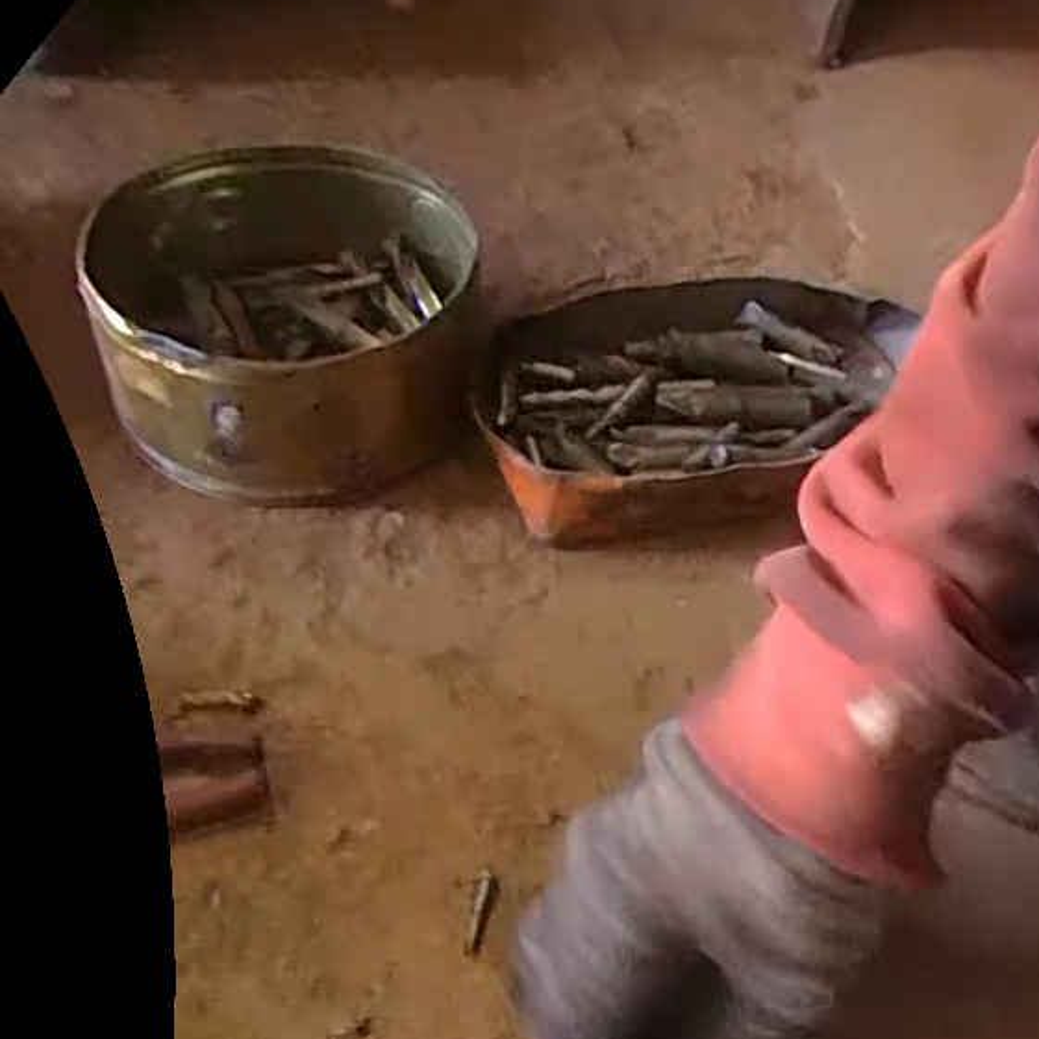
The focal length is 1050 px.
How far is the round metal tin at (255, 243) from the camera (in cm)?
52.6
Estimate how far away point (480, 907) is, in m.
0.382
